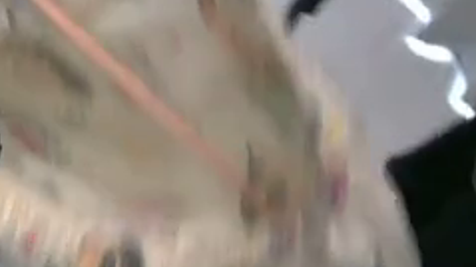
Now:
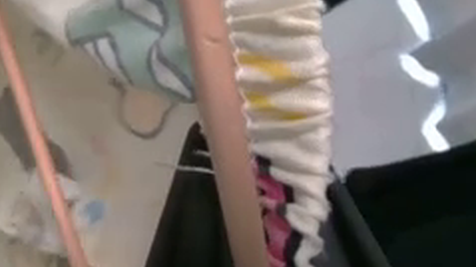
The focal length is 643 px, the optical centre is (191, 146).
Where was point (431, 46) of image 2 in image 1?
[434, 23]
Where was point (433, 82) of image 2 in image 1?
[445, 57]
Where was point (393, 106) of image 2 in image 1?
[410, 88]
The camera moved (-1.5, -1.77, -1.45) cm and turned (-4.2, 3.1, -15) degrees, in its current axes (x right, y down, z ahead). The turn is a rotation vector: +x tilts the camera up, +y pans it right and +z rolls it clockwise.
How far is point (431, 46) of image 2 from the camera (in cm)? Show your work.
Same point in image 1: (434, 23)
Lens distortion: small
Without the rotation = (434, 23) rotated by (4.2, -3.1, 15) degrees = (427, 40)
Disparity in y = 40 − 46 = -6 px, too small to triangulate
Depth by eye ≈ 150.6 cm
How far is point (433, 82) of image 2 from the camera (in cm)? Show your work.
Same point in image 1: (445, 57)
Lens distortion: small
Without the rotation = (445, 57) rotated by (4.2, -3.1, 15) degrees = (428, 75)
Disparity in y = 75 − 82 = -7 px, too small to triangulate
Depth by eye ≈ 155.4 cm
